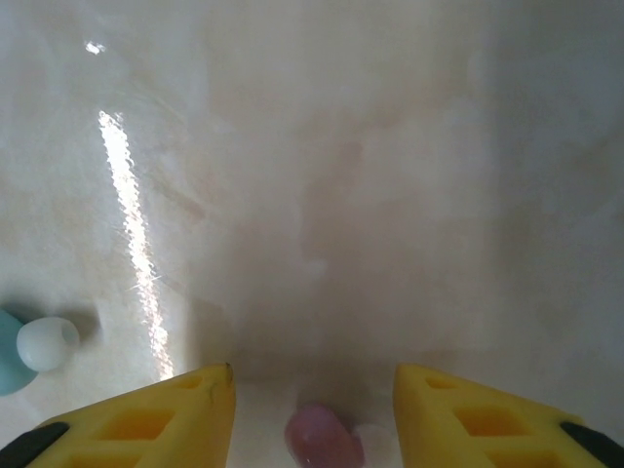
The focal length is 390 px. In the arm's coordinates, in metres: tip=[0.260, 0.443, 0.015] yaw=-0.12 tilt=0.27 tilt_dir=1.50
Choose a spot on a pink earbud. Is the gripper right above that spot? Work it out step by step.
Pink earbud: pixel (324, 440)
Where the gripper would land: (314, 375)
Gap right in the image ~ 0.002 m
Gap up in the image ~ -0.011 m
Image right, in the arm's axes = (cos(yaw), sin(yaw)) = (cos(-0.12), sin(-0.12)) = (0.993, -0.120)
Image up, in the arm's axes = (-sin(yaw), cos(yaw)) = (0.120, 0.993)
Move = gap right * image right + gap up * image up = 0.002 * (0.993, -0.120) + (-0.011) * (0.120, 0.993) = (0.001, -0.011) m
Goal = tip + move = (0.260, 0.443) + (0.001, -0.011) = (0.261, 0.432) m
Distance to move = sqrt(0.001**2 + (-0.011)**2) = 0.011 m
Lined up (within 0.02 m)? 0.011 < 0.02, so yes
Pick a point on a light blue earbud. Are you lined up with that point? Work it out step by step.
Light blue earbud: pixel (44, 343)
Where the gripper would land: (314, 375)
Gap right in the image ~ -0.062 m
Gap up in the image ~ 0.013 m
Image right, in the arm's axes = (cos(yaw), sin(yaw)) = (cos(-0.12), sin(-0.12)) = (0.993, -0.120)
Image up, in the arm's axes = (-sin(yaw), cos(yaw)) = (0.120, 0.993)
Move = gap right * image right + gap up * image up = -0.062 * (0.993, -0.120) + 0.013 * (0.120, 0.993) = (-0.060, 0.020) m
Goal = tip + move = (0.260, 0.443) + (-0.060, 0.020) = (0.200, 0.463) m
Distance to move = sqrt((-0.060)**2 + 0.020**2) = 0.063 m
Lined up (within 0.02 m)? 0.063 >= 0.02, so no
